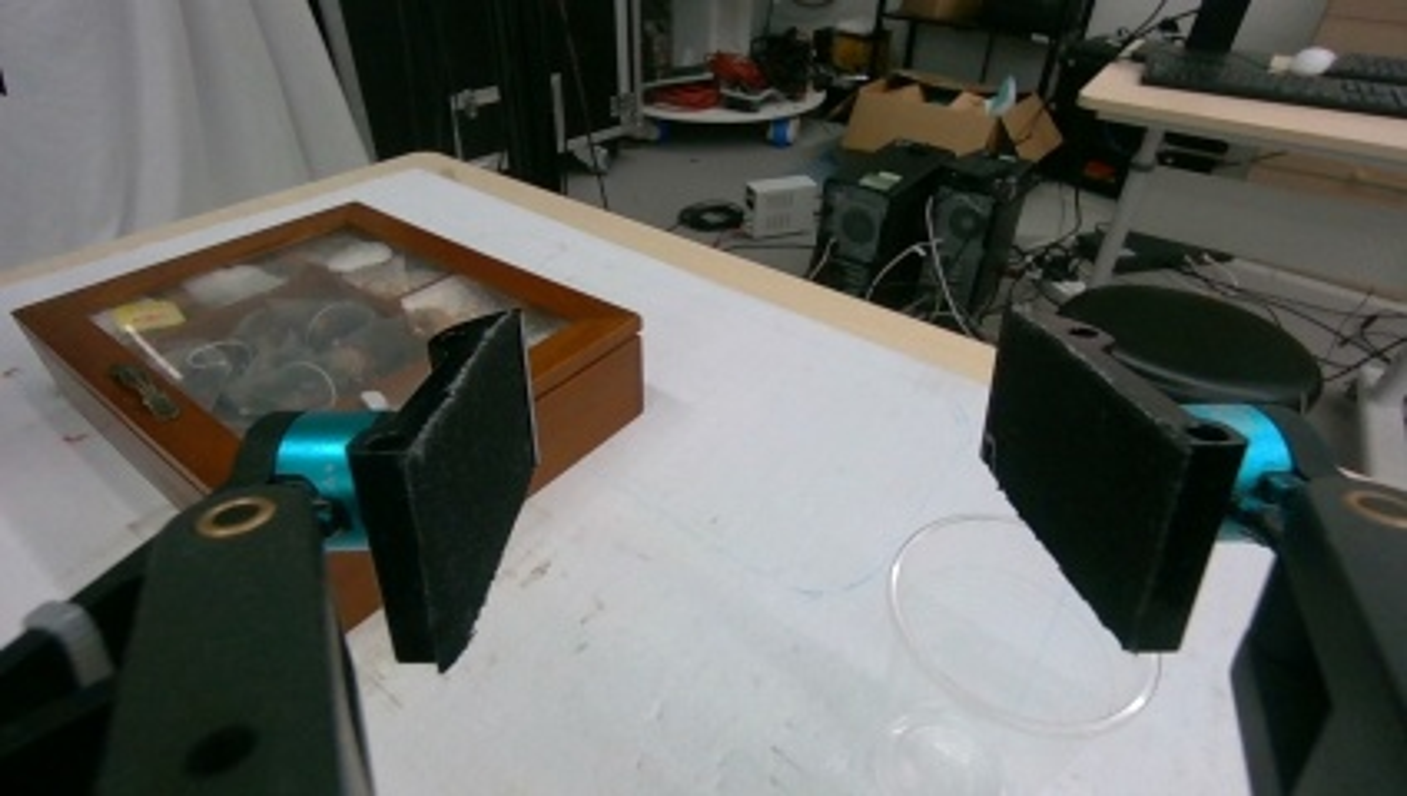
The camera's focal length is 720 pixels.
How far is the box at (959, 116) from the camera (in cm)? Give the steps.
True size ≈ 64.1 cm
Edges: (856, 110), (1051, 122)
Size in the image = √((1051 - 856)² + (122 - 110)²) = 195 px
Distance from the camera = focal length × true size / size in the image = 720 × 64.1 / 195 = 236.7 cm
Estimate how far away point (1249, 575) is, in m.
0.324
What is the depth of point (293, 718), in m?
0.047
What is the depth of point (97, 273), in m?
0.531
